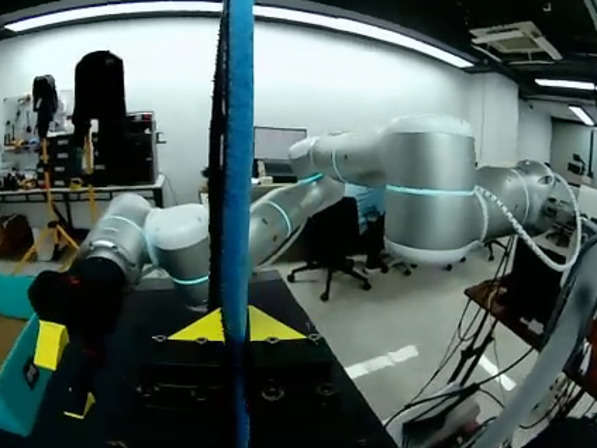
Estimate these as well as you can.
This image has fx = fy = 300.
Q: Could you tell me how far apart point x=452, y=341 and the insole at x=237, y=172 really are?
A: About 7.3 ft.
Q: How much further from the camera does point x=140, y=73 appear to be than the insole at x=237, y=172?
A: That's about 7.8 ft.
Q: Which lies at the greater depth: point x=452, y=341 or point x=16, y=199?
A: Point x=16, y=199 is farther.
